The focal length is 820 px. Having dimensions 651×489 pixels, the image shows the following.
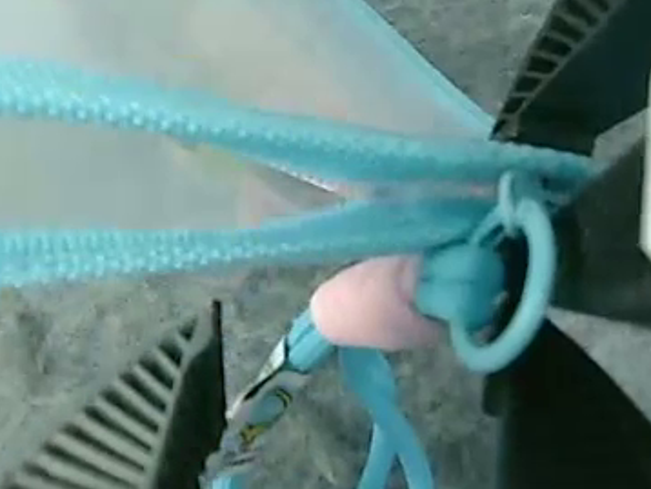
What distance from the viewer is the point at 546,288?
0.349 feet

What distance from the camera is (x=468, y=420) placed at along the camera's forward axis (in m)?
0.206

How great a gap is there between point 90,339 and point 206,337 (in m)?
0.131

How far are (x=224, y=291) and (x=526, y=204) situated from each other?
137mm

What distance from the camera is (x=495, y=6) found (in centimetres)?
27.7

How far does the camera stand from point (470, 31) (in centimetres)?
27.3

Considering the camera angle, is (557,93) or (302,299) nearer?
(557,93)

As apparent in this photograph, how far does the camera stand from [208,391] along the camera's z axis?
11.5 cm

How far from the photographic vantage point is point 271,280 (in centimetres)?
23.5

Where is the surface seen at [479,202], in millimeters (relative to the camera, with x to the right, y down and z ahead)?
(22, -6, 116)

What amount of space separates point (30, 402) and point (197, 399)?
137 millimetres

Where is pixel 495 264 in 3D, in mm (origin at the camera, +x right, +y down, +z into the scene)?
(23, 3, 113)

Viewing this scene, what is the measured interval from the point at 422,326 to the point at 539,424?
3.4 centimetres

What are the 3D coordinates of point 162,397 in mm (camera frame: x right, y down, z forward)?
(-20, 19, 102)

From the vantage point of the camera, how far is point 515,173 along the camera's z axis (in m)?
0.119

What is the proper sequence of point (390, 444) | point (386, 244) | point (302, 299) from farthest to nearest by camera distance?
point (302, 299) > point (390, 444) > point (386, 244)

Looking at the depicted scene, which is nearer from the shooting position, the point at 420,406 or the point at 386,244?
the point at 386,244

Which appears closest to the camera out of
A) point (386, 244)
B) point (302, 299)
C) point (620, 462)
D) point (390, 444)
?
point (620, 462)

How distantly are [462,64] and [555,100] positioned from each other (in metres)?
0.137

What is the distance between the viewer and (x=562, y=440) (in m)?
0.091

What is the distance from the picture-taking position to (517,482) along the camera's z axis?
84mm

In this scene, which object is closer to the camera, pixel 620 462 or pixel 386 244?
pixel 620 462

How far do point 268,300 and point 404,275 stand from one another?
0.376 feet
